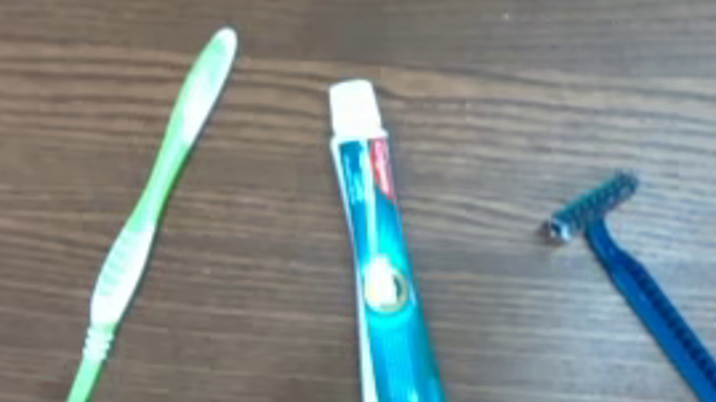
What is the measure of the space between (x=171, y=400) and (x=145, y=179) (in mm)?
82

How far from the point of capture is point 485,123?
332mm

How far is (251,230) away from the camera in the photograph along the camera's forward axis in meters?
0.340

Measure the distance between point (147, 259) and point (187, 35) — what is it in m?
0.088

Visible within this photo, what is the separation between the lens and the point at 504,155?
32.9cm

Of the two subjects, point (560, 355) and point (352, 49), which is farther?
point (352, 49)

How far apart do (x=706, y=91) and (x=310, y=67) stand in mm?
156

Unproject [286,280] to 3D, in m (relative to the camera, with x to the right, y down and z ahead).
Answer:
(-0.025, 0.029, 0.334)

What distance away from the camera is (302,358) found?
1.077 ft

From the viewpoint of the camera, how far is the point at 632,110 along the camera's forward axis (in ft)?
1.061

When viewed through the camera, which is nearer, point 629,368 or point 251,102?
point 629,368

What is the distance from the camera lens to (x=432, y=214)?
329 mm

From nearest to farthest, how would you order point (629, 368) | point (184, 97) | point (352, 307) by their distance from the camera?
point (629, 368) < point (352, 307) < point (184, 97)

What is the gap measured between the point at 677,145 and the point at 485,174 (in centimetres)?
7.5

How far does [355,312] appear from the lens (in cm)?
32.8

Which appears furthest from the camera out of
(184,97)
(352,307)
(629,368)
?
(184,97)

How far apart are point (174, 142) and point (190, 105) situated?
0.015 metres

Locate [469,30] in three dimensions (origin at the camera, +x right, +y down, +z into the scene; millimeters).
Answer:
(44, -67, 339)

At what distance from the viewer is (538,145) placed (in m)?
0.327

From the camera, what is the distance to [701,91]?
0.320m

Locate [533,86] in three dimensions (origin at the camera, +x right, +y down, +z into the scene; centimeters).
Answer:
(6.8, -4.5, 33.1)

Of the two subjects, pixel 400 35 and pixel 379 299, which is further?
pixel 400 35

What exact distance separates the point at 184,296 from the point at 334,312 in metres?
0.055
